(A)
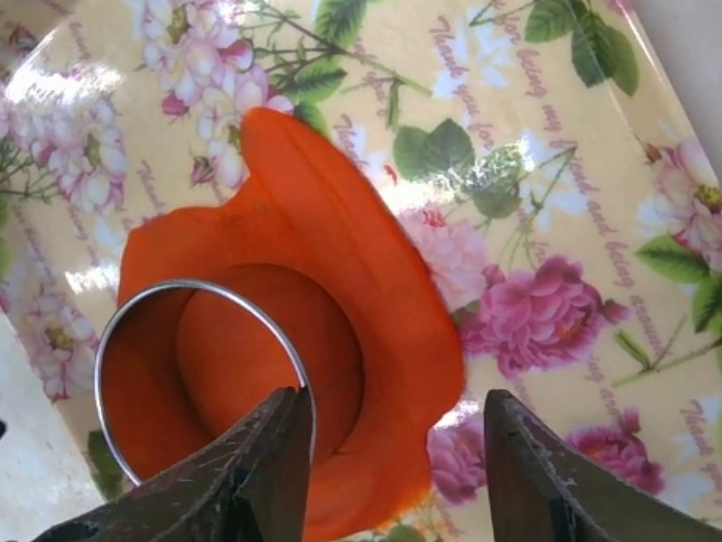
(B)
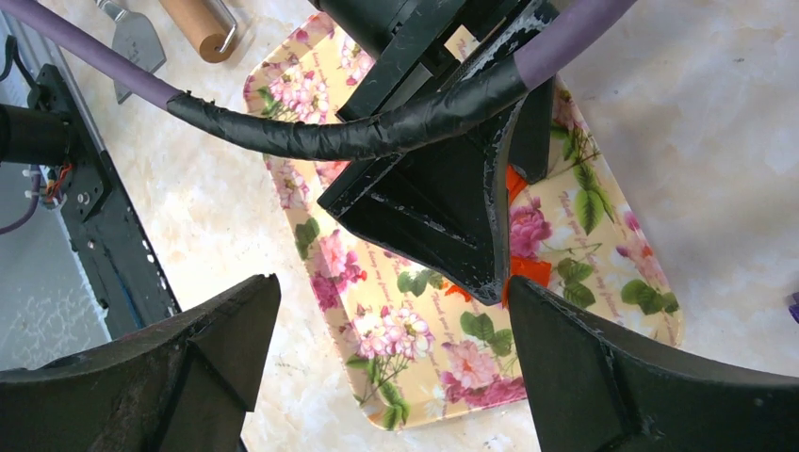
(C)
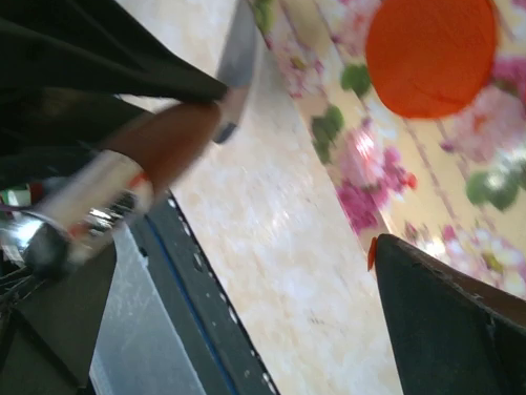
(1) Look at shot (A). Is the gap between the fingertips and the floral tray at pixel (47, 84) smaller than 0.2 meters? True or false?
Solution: True
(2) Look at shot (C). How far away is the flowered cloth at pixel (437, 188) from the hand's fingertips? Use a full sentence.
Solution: The flowered cloth at pixel (437, 188) is located 0.115 meters from the end effector's fingertips.
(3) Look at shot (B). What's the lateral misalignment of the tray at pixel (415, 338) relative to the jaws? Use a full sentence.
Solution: For the fingers to line up with the tray at pixel (415, 338), the hand should shift 0.015 meters right.
